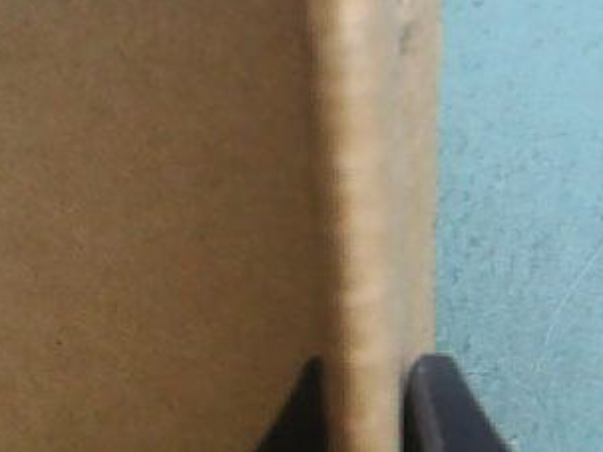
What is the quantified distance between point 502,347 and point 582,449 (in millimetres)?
45

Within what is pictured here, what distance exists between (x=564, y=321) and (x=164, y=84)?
0.238 meters

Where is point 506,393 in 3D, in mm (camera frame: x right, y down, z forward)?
(76, 62, 362)

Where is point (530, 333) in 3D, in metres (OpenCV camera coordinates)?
(0.086, 0.040, 0.368)

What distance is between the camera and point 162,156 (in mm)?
179

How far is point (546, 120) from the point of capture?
1.284 feet

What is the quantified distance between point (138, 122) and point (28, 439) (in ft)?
0.221

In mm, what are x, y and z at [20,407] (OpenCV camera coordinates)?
(-54, 35, 197)

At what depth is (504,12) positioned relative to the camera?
1.330 ft

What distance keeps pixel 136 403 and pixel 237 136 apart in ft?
0.184

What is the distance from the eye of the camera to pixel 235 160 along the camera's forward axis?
0.577ft

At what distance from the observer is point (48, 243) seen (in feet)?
0.615

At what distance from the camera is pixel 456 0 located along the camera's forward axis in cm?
40.8

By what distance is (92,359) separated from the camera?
0.192 meters

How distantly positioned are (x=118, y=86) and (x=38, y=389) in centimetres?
6.2

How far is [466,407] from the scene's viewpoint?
0.105 metres

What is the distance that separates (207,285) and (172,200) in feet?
0.056

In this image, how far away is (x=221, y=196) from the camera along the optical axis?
0.584 feet
